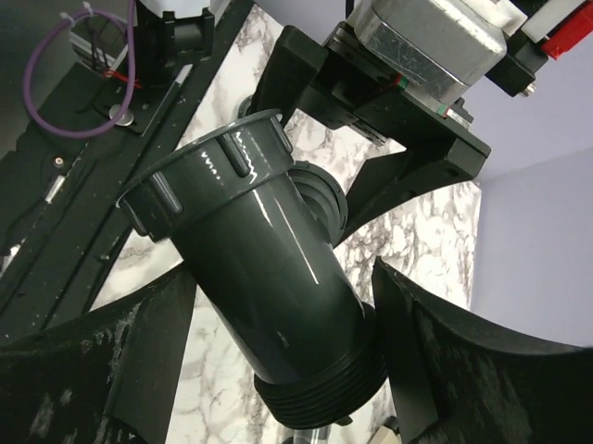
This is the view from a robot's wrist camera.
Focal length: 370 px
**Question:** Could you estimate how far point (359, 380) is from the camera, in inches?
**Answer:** Its depth is about 5.0 in.

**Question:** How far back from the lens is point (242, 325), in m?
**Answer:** Approximately 0.126 m.

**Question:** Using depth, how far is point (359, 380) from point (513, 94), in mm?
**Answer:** The distance is about 111 mm.

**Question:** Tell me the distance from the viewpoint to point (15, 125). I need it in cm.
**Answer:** The camera is 42.5 cm from point (15, 125).

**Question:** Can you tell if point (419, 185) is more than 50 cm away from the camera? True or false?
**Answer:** false

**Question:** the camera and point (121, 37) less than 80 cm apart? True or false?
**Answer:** true

